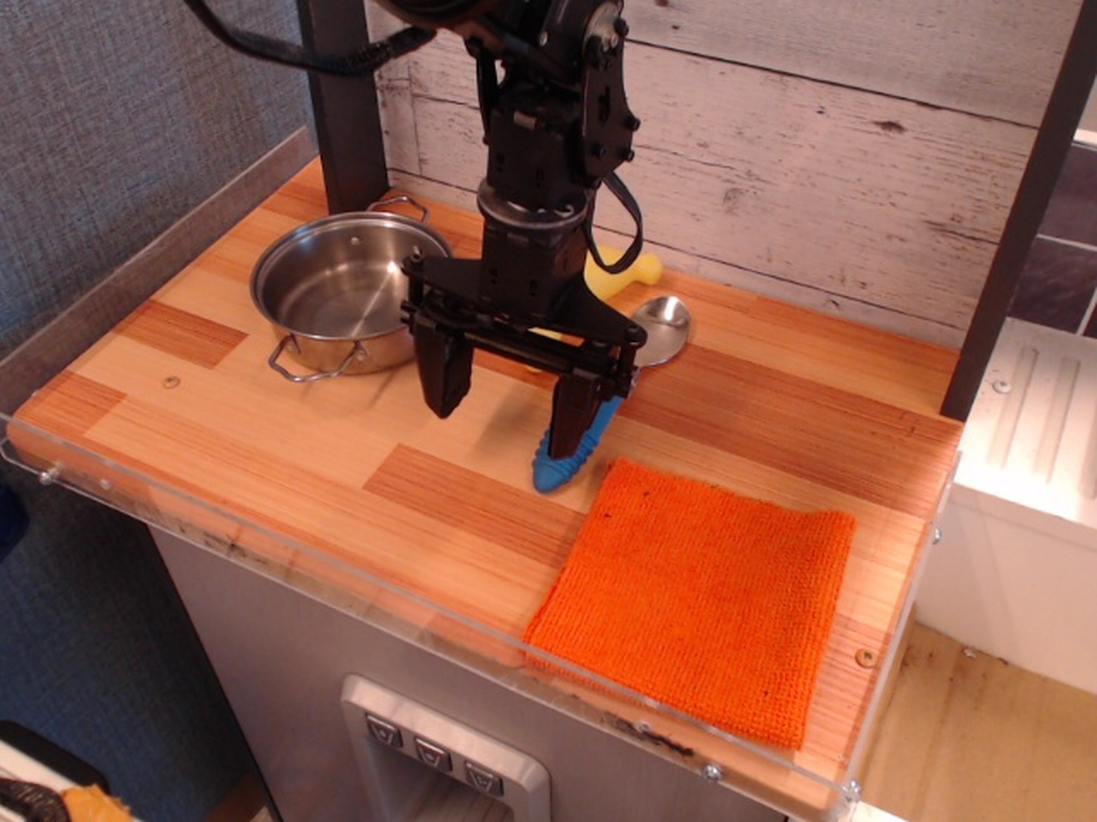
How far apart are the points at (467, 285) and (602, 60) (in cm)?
11.1
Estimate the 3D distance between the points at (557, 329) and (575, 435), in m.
0.047
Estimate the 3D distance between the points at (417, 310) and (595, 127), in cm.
11.2
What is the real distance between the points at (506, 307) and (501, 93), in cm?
7.8
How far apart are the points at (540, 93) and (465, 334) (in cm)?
10.4
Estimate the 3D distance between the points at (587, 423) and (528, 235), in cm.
8.2
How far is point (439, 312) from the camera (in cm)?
41.6
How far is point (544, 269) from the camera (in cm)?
37.9
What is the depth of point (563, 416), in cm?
41.3
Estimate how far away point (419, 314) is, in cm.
41.4
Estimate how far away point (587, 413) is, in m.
0.407
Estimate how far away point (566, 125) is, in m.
0.344
